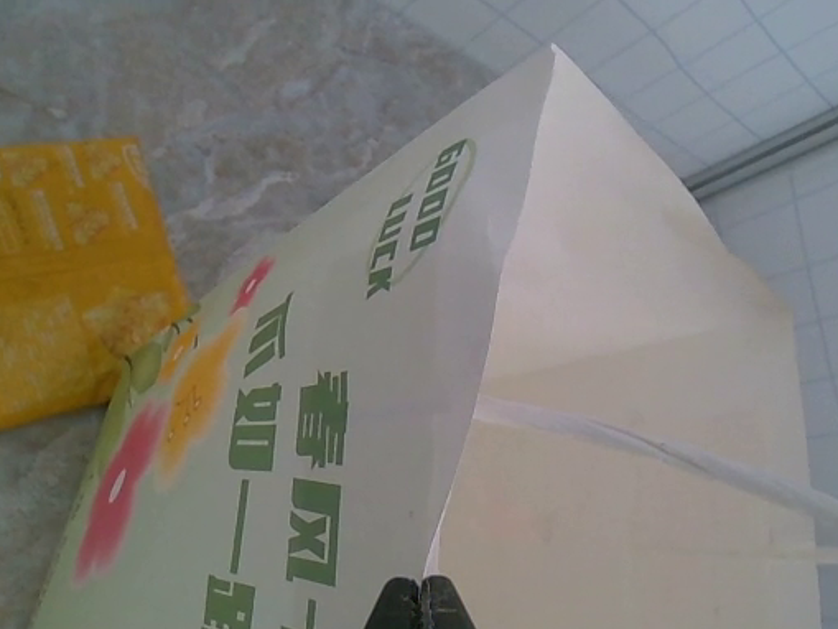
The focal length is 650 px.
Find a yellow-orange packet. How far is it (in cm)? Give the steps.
Position in the image: (33, 270)
Opposite edges: (26, 145), (40, 417)
Apparent span = sqrt((40 - 26)^2 + (417 - 145)^2) = 272 px
Physical span: about 12.9 cm
Depth = focal length * physical span / apparent span = 650 * 12.9 / 272 = 30.8 cm
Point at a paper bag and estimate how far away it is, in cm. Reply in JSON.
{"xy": [384, 307], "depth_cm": 12.9}
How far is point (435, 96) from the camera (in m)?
0.565
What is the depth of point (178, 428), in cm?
19.7
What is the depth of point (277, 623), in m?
0.122
